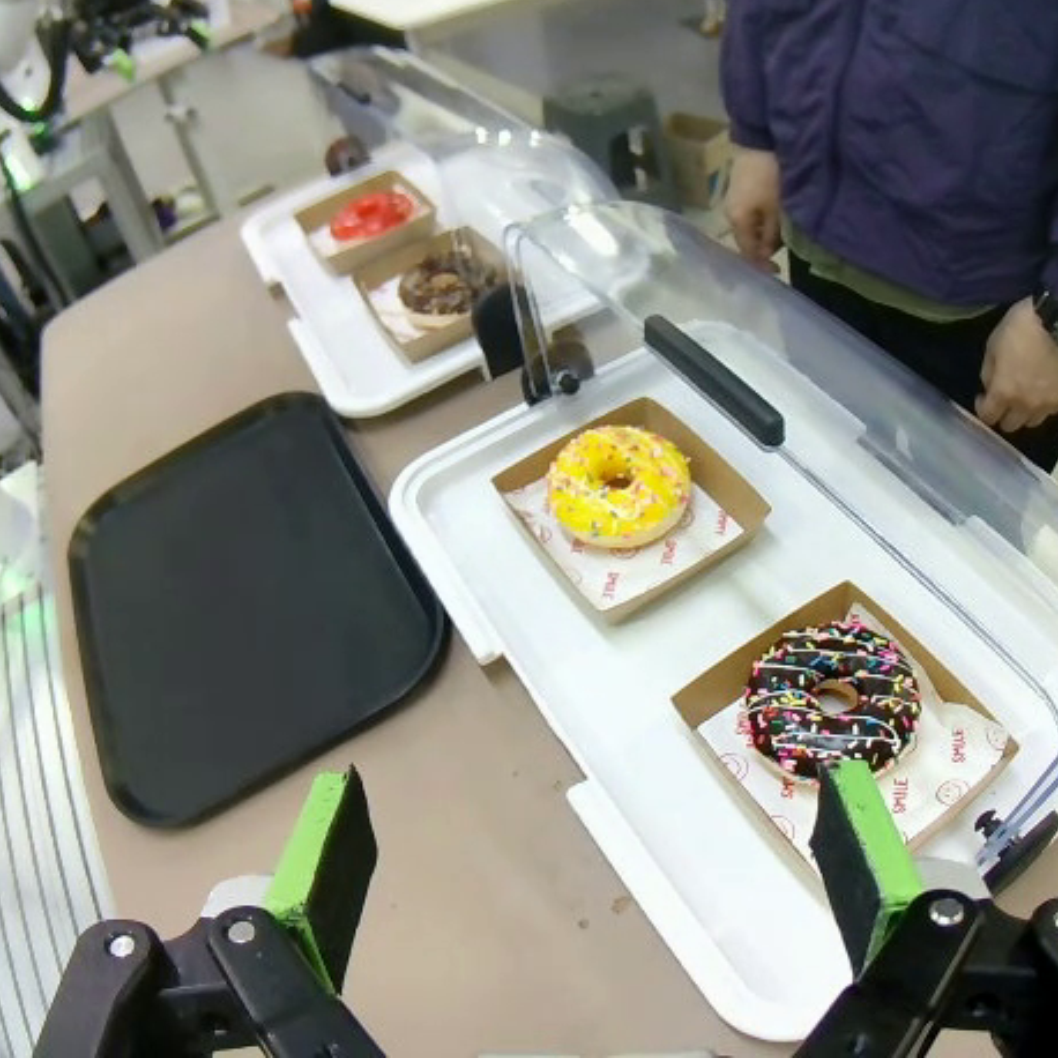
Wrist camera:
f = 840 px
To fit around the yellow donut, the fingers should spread 0.09 metres.
